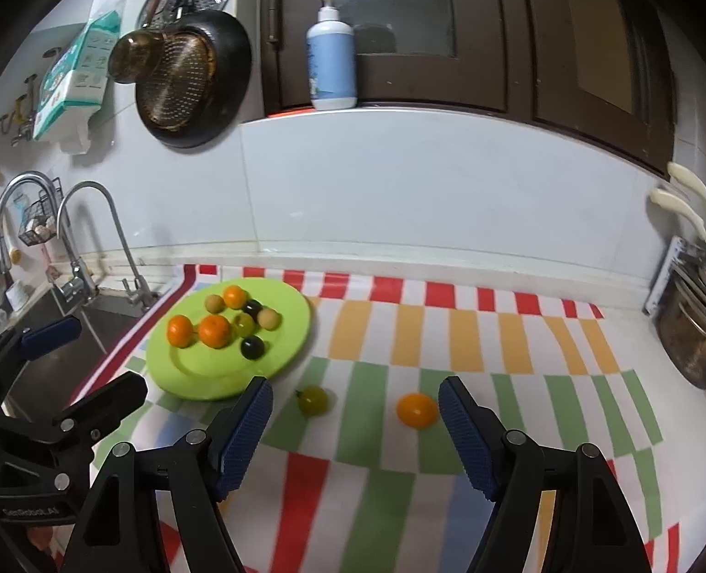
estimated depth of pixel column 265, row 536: 13.9 cm
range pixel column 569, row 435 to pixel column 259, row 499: 28.6 cm
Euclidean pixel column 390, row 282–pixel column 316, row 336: 13.5 cm
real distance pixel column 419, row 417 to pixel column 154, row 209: 54.2 cm
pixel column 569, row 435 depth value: 18.5 cm
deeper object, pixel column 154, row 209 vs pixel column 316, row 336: pixel column 154, row 209
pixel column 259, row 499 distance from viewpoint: 16.5 cm
